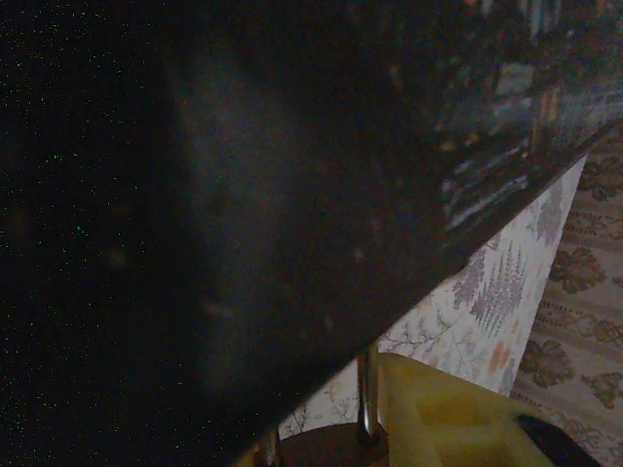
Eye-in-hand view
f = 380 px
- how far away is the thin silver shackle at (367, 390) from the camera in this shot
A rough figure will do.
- ~3in
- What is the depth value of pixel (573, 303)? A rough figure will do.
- ~21in
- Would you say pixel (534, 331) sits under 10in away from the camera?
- no
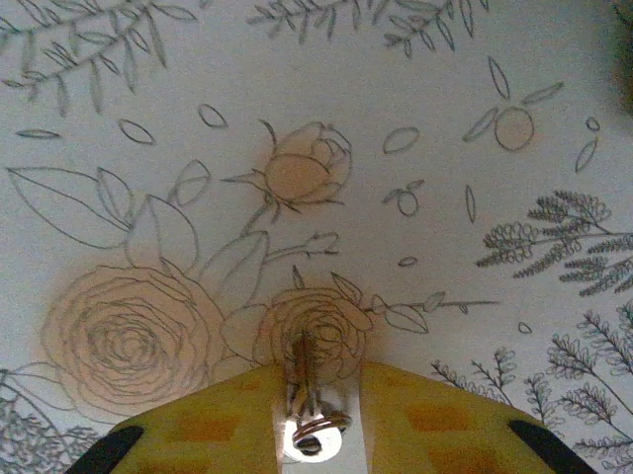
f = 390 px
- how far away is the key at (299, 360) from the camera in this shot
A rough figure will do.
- ~4in
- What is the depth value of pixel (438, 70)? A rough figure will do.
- ~3in
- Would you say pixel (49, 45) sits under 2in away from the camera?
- no
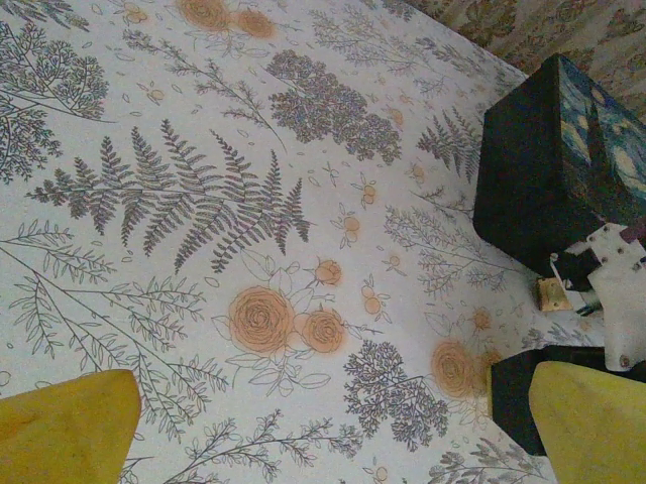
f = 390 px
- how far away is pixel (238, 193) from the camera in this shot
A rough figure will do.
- ~10in
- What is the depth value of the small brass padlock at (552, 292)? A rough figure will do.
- ~13in
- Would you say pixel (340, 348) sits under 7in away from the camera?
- no
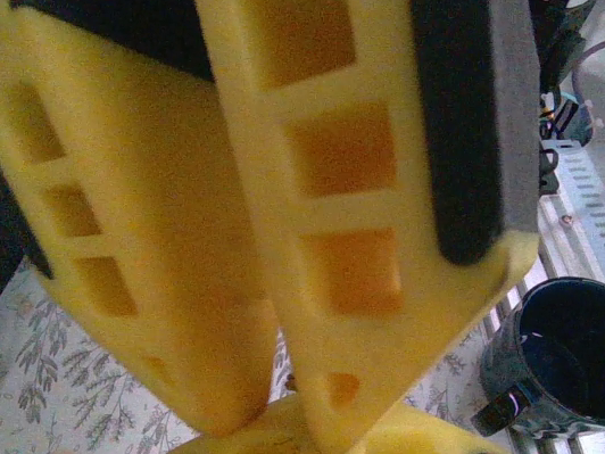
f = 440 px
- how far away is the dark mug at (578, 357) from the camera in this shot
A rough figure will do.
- ~12in
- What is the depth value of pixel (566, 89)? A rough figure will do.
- ~19in
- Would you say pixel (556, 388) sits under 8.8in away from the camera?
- no
